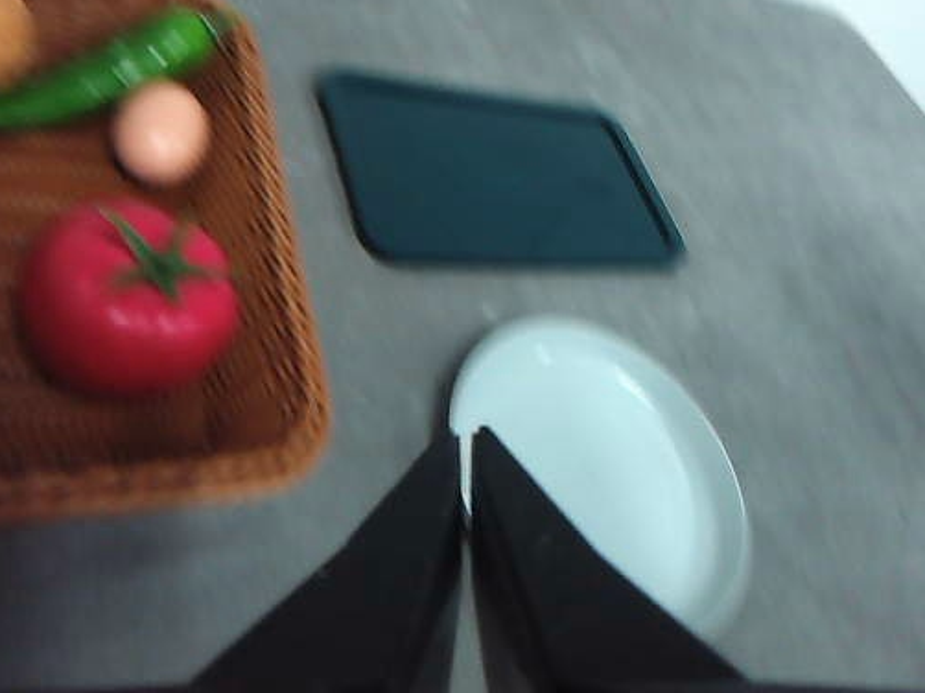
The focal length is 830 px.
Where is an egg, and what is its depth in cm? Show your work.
Position in the image: (161, 131)
Edges: (133, 92), (189, 176)
Size in the image = √((189 - 133)² + (176 - 92)²) = 101 px
Actual size ≈ 4.8 cm
Distance from the camera = focal length · actual size / size in the image = 830 · 4.8 / 101 = 39.4 cm
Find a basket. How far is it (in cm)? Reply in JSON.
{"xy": [279, 271], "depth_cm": 37.1}
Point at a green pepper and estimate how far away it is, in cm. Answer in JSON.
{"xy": [76, 83], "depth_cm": 41.2}
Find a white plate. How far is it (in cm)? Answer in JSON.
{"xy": [620, 461], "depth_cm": 48.0}
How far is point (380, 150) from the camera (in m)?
0.54
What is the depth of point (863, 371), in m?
0.66
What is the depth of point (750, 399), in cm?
57.4
